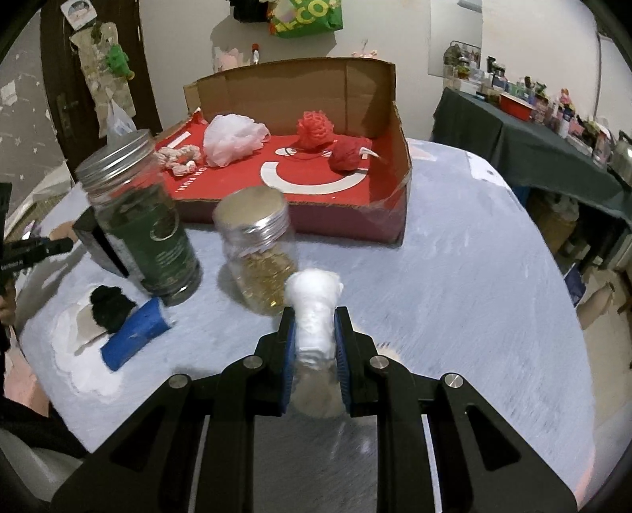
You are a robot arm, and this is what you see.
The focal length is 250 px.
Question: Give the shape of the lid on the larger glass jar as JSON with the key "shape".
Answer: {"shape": "round"}

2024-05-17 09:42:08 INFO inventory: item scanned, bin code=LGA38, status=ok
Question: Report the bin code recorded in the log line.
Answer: The bin code is LGA38.

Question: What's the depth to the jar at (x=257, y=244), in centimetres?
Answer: 12.4 cm

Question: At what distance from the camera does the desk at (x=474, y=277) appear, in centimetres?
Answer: 17.6 cm

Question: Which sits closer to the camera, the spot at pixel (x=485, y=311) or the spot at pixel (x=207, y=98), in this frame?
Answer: the spot at pixel (x=485, y=311)

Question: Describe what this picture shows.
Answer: A black two-jaw gripper reaches over a pale table holding glass jars, a blue item and an open red-lined cardboard box with mesh poufs in it, with a cluttered table in the background.

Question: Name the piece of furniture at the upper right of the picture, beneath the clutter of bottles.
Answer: a cloth-covered table

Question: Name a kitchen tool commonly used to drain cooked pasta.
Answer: a colander

